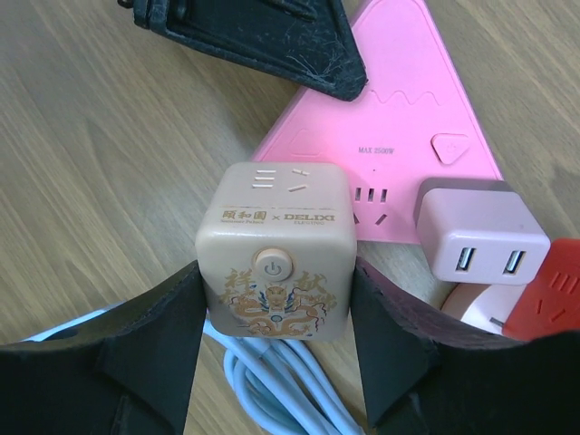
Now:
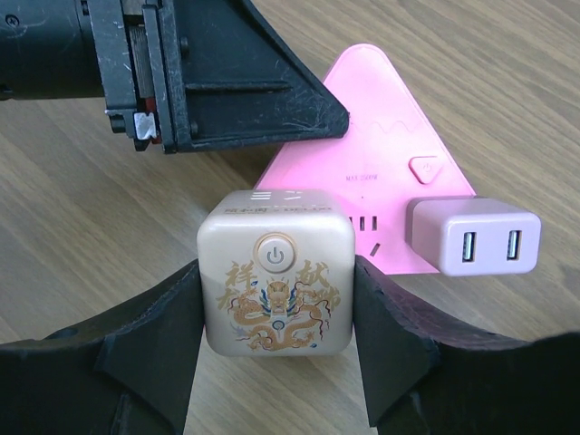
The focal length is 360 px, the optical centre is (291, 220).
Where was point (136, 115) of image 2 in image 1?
moved
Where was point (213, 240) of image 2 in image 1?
moved
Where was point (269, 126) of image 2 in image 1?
moved
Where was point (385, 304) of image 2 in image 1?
on the gripper
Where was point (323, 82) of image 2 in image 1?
moved
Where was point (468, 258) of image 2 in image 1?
moved
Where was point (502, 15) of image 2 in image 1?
out of view
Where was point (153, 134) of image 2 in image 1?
moved
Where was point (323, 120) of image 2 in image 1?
moved
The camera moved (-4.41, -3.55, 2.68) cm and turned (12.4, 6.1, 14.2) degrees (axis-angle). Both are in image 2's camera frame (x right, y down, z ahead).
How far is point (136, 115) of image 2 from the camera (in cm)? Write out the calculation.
Match in image 1: it moved, so can't triangulate
Estimated depth ≈ 11.5 cm
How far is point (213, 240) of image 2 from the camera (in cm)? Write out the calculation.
Match in image 1: it moved, so can't triangulate
Estimated depth ≈ 12.3 cm
